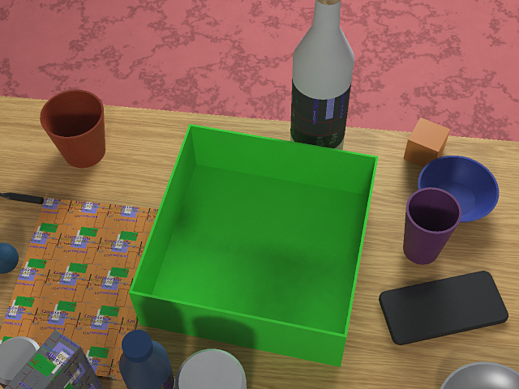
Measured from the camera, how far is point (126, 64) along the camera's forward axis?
2393 mm

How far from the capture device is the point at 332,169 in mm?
1013

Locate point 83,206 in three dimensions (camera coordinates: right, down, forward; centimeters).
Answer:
(-24.0, 1.6, 103.1)

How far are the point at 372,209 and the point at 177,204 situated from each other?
26.5cm

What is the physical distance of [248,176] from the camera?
41.85 inches

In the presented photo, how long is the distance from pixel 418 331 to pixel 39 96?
171.4 centimetres

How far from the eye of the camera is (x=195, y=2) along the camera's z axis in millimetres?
2548

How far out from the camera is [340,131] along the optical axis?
1019mm

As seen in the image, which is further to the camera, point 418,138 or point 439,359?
point 418,138

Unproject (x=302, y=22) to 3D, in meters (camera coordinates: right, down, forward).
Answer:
(0.140, -0.566, 2.487)

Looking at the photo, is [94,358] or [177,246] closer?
[94,358]

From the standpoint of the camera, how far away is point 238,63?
2.388 metres

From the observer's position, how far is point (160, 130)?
43.87 inches

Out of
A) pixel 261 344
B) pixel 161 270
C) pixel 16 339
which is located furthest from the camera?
pixel 161 270

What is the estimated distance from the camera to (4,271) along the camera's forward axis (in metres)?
0.966

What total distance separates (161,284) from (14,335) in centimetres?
18.9

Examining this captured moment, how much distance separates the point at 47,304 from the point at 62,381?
0.692 feet
